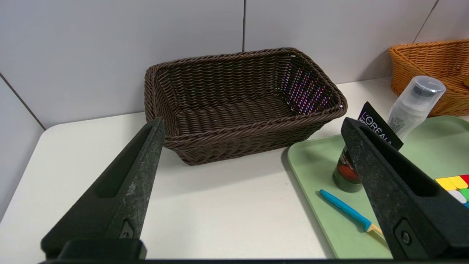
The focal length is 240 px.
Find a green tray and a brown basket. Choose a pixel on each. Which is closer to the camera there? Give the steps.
Green tray: pixel (435, 149), depth ~ 41.5 cm
Brown basket: pixel (243, 103), depth ~ 49.1 cm
Comparison: 41.5 < 49.1
Closer to the camera: green tray
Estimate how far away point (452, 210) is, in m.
0.07
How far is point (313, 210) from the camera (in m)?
0.33
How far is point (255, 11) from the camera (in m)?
0.40
